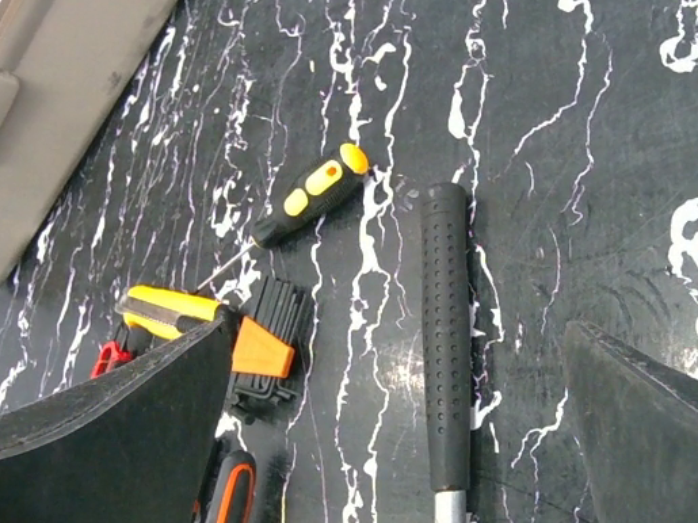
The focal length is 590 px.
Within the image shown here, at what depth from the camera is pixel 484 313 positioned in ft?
0.789

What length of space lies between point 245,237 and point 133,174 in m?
0.192

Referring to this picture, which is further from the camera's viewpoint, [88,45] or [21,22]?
[88,45]

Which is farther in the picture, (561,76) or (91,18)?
(91,18)

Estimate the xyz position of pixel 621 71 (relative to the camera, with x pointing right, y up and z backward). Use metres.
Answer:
(0.109, 0.076, -0.225)

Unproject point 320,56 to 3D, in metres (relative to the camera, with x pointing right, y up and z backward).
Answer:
(-0.017, 0.130, -0.373)

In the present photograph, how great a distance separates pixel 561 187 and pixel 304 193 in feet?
0.438

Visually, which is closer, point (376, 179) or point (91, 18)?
point (376, 179)

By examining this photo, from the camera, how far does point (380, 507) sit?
251 millimetres

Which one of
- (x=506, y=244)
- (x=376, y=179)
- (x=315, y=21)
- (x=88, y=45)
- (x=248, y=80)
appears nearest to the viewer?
(x=506, y=244)

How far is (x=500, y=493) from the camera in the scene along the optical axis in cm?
21.5

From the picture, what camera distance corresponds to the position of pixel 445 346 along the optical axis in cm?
23.6

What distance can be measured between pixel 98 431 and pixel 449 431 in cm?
16.0

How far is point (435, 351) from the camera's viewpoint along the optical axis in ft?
0.777

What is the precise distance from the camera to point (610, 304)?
0.205 meters

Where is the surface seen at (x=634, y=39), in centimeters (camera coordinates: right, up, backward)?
(11.5, 8.9, -22.5)

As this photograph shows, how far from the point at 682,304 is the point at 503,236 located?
7.7 centimetres

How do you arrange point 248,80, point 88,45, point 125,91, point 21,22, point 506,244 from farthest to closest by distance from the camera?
point 125,91 > point 88,45 > point 21,22 > point 248,80 > point 506,244

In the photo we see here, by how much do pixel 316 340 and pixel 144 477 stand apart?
0.205 meters

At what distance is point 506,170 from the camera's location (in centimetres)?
25.1

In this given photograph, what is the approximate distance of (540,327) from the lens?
0.221 meters

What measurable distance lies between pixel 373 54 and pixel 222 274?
16.4 centimetres

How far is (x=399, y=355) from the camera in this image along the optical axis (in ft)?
0.872
